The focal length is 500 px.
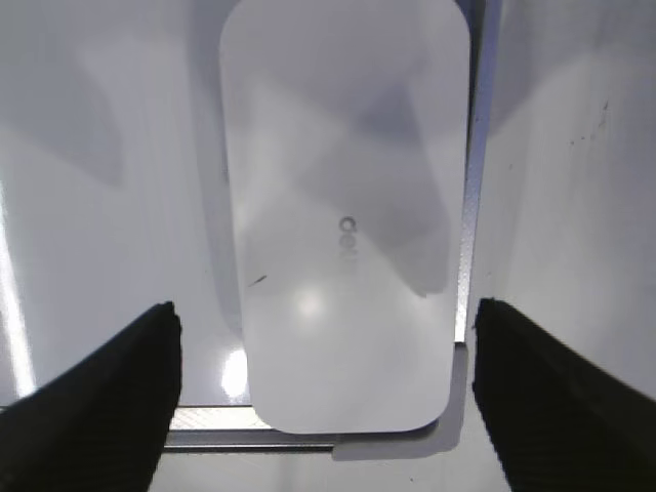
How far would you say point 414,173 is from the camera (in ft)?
0.451

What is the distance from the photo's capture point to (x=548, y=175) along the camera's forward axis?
0.581 ft

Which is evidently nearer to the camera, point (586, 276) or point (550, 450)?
point (550, 450)

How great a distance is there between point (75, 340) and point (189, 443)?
0.064 m

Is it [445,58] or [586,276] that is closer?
[445,58]

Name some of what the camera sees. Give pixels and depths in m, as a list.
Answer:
- eraser [343,215]: 0.140 m

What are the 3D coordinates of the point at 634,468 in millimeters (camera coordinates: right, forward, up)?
(37, 61, -29)

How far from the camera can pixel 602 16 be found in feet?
0.527

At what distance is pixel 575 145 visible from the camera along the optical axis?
0.570 feet

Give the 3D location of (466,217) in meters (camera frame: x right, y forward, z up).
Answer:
(0.048, 0.176, 0.003)

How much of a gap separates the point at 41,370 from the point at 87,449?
0.487 ft

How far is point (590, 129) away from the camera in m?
0.172

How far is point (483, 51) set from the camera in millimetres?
156

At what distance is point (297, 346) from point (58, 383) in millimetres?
79

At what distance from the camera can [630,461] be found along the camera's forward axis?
0.062m

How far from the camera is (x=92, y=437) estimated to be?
0.080 m

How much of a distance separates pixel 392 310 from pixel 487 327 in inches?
1.72

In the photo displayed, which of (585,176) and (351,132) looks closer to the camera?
(351,132)
